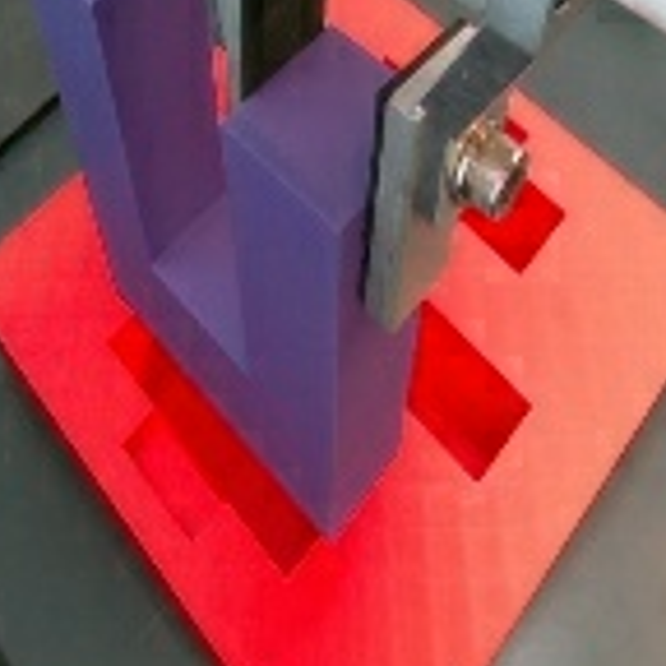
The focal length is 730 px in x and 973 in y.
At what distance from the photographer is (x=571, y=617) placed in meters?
0.301

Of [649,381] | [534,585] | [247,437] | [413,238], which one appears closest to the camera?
[413,238]

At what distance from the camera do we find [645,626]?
0.300 metres

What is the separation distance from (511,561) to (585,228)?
11.9cm

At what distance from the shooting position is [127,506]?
0.846 feet

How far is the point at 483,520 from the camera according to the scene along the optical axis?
26.1 centimetres

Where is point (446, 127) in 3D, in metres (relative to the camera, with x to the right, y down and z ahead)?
(0.017, -0.023, 0.110)

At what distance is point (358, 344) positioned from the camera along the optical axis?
149 millimetres

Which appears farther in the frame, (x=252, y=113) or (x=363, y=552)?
(x=363, y=552)

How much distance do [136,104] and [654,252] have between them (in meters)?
0.229

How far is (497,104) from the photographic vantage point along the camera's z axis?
112 millimetres

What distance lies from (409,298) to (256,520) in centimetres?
17.8

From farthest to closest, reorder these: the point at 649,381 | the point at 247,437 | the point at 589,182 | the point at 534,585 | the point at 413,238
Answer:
the point at 589,182 → the point at 649,381 → the point at 534,585 → the point at 247,437 → the point at 413,238

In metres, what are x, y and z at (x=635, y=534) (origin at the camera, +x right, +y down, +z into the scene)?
(0.130, 0.065, 0.316)

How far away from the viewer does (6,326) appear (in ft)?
0.940

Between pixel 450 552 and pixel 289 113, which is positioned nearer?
pixel 289 113

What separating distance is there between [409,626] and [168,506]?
0.094 meters

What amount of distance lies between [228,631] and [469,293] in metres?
0.139

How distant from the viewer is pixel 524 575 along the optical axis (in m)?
0.252

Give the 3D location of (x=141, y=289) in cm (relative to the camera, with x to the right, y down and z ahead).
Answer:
(-5.7, -1.0, 21.4)

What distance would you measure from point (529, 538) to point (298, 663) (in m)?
0.088

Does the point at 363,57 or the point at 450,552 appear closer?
the point at 363,57

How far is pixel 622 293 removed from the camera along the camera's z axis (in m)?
0.301
